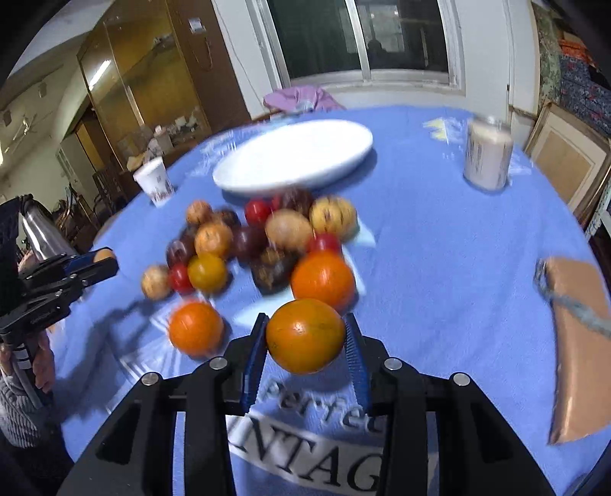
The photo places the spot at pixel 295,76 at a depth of 122.7 cm.
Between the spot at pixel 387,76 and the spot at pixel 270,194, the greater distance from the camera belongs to the spot at pixel 387,76.
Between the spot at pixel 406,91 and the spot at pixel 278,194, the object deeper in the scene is the spot at pixel 406,91.
